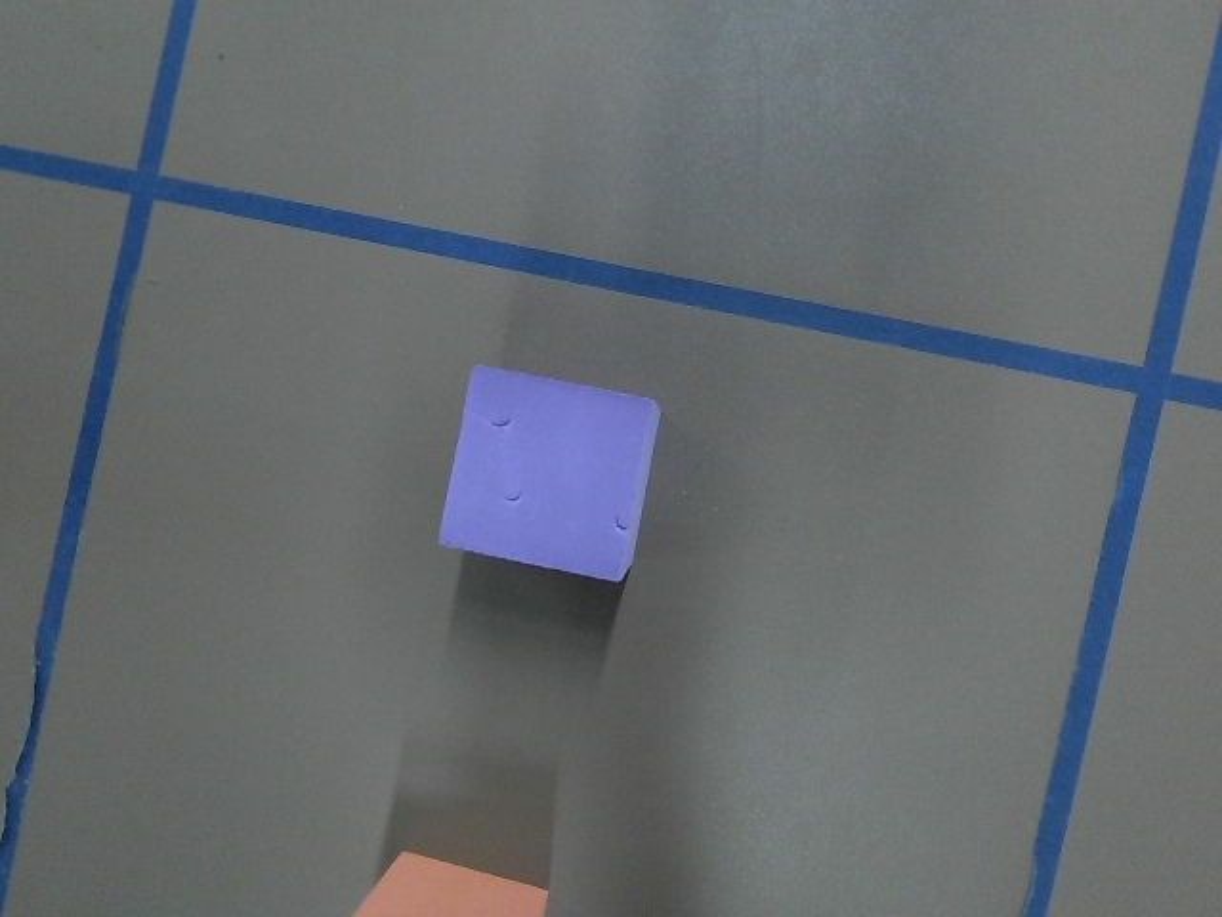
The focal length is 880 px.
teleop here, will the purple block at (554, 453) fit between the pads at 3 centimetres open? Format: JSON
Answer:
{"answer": false}
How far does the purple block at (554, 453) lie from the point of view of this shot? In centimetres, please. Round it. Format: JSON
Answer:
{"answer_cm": 28}
